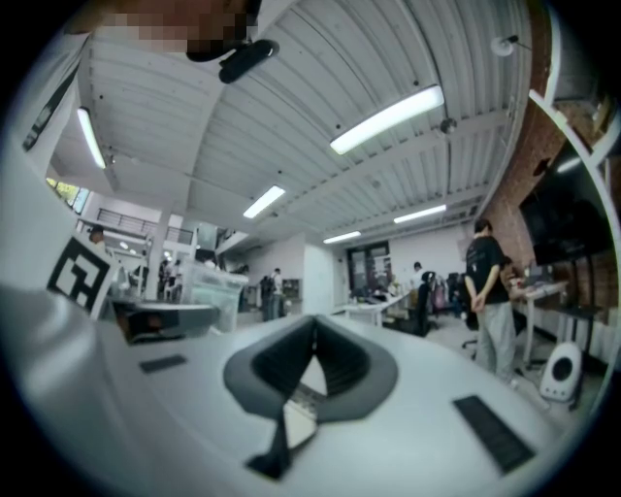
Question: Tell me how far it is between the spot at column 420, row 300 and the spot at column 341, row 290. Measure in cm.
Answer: It comes to 401.6 cm.

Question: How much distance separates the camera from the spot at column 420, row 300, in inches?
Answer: Approximately 56.7 in.

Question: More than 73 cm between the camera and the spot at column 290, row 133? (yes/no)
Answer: yes

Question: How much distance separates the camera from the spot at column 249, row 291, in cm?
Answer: Somewhere near 526.0 cm.

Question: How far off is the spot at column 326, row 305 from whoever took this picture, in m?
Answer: Around 4.571 m.

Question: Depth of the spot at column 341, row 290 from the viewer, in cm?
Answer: I'd estimate 529.5 cm.

